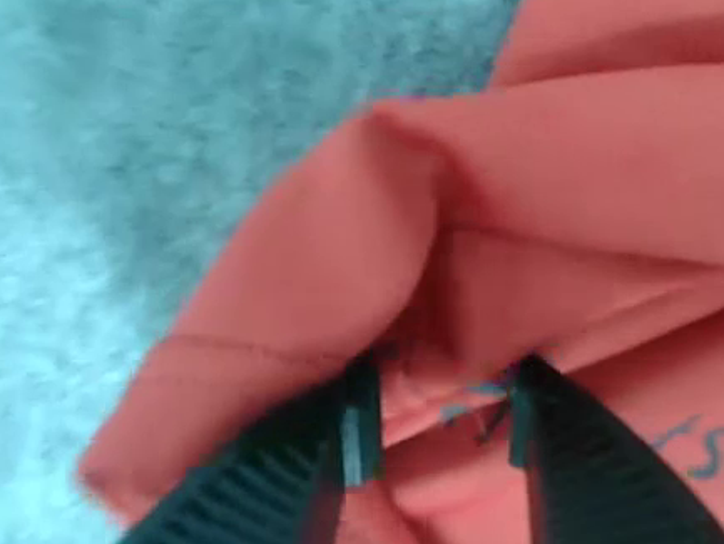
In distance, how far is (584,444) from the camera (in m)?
0.104

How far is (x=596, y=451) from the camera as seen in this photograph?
10.3 centimetres

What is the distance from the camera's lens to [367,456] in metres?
0.122

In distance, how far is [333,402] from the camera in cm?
12.0

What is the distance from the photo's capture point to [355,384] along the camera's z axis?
12.6cm

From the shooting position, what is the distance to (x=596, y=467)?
0.326 ft

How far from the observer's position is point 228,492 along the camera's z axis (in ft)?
0.330

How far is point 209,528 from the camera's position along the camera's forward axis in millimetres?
95
